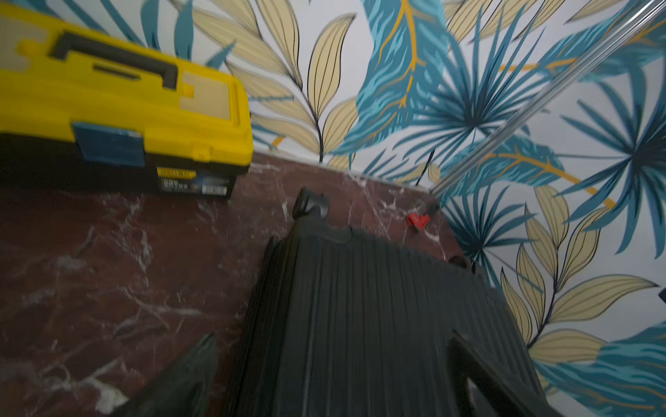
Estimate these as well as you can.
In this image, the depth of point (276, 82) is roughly 51.7 cm.
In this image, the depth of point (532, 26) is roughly 53.6 cm.
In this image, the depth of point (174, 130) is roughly 32.6 cm.
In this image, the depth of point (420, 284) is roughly 30.7 cm.
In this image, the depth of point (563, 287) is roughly 61.7 cm.
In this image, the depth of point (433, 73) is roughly 58.0 cm.
